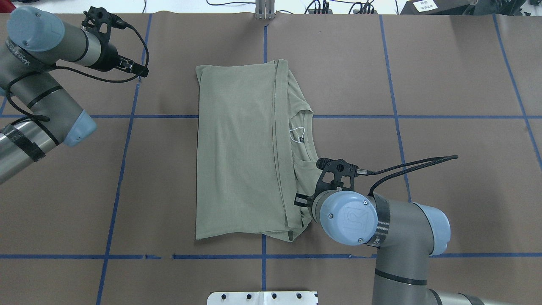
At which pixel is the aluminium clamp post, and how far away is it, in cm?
(264, 9), 99.0 cm
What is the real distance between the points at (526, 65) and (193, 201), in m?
1.147
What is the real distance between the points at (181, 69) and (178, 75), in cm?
2.6
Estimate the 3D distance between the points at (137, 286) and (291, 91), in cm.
68.2
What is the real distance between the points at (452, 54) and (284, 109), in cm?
60.1
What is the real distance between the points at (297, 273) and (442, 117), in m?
0.632
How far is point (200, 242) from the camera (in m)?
0.767
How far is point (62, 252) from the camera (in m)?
0.755
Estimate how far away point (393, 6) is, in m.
1.202
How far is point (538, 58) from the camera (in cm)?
98.3
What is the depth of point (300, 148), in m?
0.853
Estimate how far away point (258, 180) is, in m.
0.817
